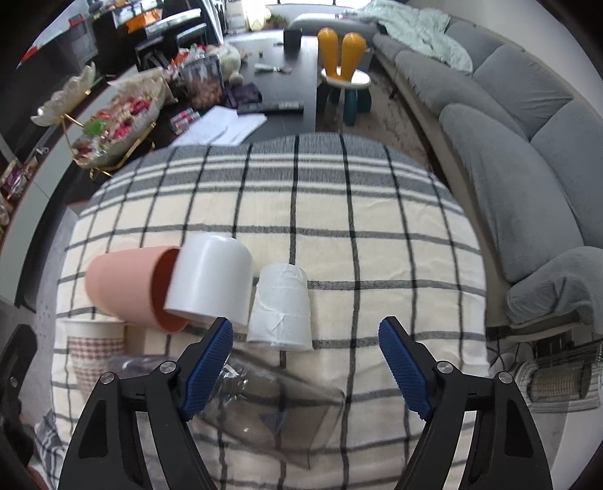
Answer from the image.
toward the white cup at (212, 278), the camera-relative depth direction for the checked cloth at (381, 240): closer
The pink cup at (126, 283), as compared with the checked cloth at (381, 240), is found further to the left in the image.
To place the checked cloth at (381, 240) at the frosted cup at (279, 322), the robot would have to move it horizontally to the left in the image.
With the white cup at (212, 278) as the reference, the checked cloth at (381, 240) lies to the right in the picture.
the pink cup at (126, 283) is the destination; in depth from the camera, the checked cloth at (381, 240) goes closer
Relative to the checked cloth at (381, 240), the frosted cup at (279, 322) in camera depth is closer.
